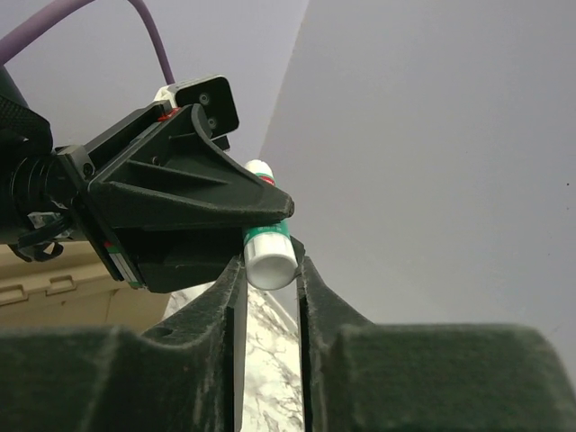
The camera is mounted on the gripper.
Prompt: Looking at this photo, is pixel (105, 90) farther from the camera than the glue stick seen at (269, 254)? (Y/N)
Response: Y

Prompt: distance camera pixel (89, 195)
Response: around 14.6 cm

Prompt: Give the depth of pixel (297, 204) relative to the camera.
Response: around 78.8 cm

